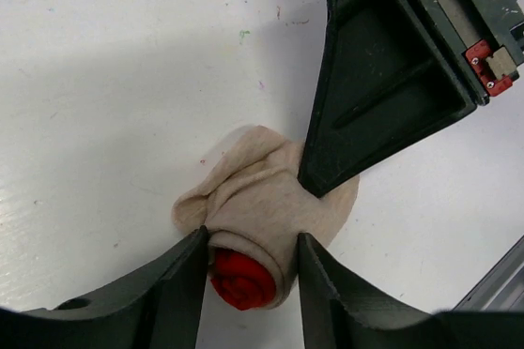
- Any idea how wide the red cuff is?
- 0.026 m
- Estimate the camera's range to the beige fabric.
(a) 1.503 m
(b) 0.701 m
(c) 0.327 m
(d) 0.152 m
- (d) 0.152 m
